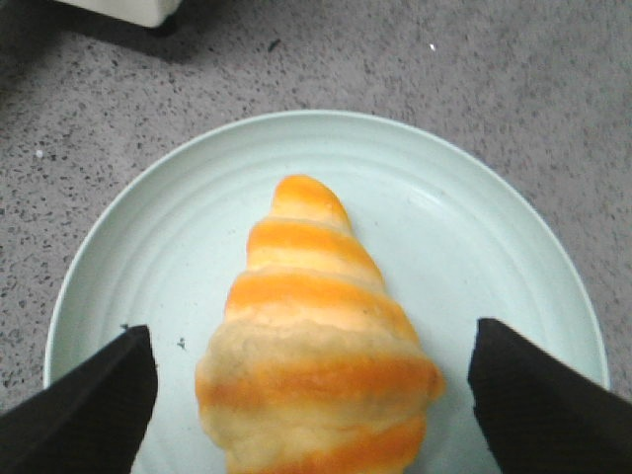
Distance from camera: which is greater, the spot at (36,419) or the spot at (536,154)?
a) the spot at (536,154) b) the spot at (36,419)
a
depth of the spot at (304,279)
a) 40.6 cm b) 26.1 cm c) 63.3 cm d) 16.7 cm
d
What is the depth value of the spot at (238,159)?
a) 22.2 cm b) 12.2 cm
a
